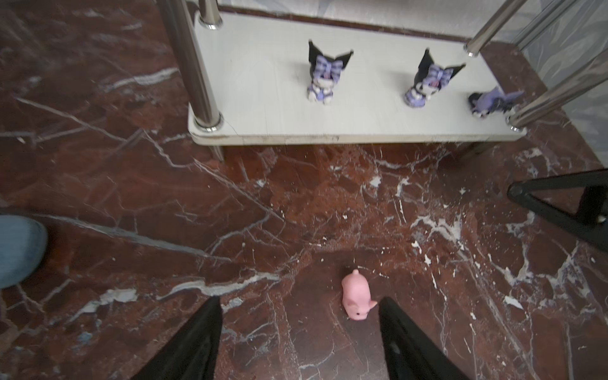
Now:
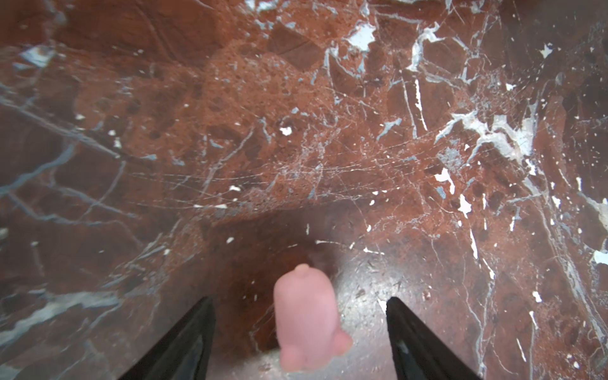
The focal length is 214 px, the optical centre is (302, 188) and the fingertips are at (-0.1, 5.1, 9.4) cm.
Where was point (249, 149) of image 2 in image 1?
[330, 223]
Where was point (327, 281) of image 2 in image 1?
[365, 280]
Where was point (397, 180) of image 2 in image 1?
[393, 243]
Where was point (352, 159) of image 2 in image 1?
[372, 231]
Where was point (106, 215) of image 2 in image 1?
[277, 242]
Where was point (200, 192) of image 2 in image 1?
[311, 238]
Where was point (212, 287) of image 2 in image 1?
[315, 280]
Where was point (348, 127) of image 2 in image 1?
[370, 218]
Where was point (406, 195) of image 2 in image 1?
[398, 251]
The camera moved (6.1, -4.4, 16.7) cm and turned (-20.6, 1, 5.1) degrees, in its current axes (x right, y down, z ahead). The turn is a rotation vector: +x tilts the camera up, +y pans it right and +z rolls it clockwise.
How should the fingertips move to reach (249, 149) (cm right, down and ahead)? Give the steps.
In image 1: (330, 223)
Lens distortion: small
Corrected for the turn = (330, 223) rotated by (20.6, -1, -5.1) degrees = (326, 143)
Parallax in x = 326 - 249 = 77 px
Pixels from centre = 326 - 302 = 24 px
Depth = (focal length · move right - pixels from centre · move ahead) / parallax = (214 · 6.1 - 24 · 16.7) / 77 = (1305.4 - 400.8) / 77 = 904.6 / 77 = 11.7 cm
Right of the camera ≈ -2.9 cm
Down from the camera ≈ -2.0 cm
From the fingertips = (right, down, depth) - fingertips = (-2.9, -2.0, 11.7) - (-0.1, 5.1, 9.4) = (-2.8, -7.1, 2.3) cm
If I closed now, would that point be between the fingertips? no
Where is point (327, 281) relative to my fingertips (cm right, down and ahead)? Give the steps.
In image 1: (365, 280)
Lens distortion: small, but non-square pixels can throw off triangulation
Estimated depth ≈ 10.5 cm
Right of the camera ≈ 1.2 cm
Down from the camera ≈ 4.3 cm
From the fingertips = (right, down, depth) - fingertips = (1.2, 4.3, 10.5) - (-0.1, 5.1, 9.4) = (1.3, -0.8, 1.1) cm
If I closed now, would that point be between the fingertips? maybe
